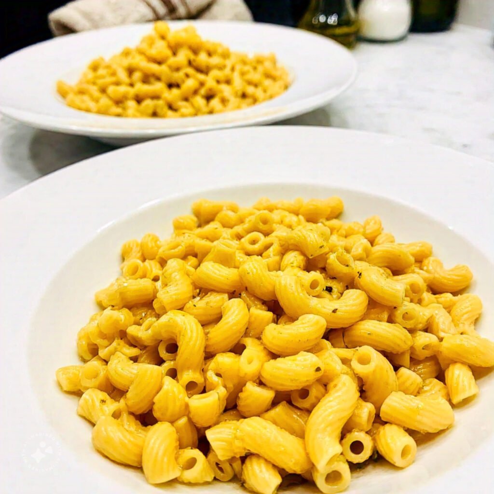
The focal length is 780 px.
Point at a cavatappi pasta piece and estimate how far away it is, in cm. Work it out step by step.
Location: (330, 420)
Edges: (314, 464), (347, 375)
Size in pixels = sqrt((347 - 314)^2 + (464 - 375)^2) = 95 px
Physical size ≈ 3.7 cm
Depth = focal length * physical size / size in pixels = 780 * 3.7 / 95 = 30.4 cm
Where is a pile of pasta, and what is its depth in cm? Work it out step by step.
Location: (175, 78)
Edges: (57, 86), (286, 72)
Size in pixels = sqrt((286 - 57)^2 + (86 - 72)^2) = 229 px
Physical size ≈ 16.7 cm
Depth = focal length * physical size / size in pixels = 780 * 16.7 / 229 = 56.9 cm
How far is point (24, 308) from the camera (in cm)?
35.2
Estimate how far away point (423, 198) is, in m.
0.429
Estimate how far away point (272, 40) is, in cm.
68.8
